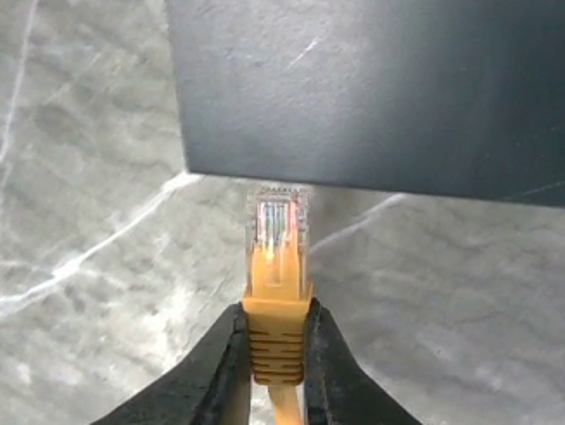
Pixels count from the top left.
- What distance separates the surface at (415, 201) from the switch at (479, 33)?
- 50 millimetres
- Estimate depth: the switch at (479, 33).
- 99 millimetres
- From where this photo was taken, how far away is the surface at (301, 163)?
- 119 millimetres
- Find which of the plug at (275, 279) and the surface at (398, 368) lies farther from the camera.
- the surface at (398, 368)
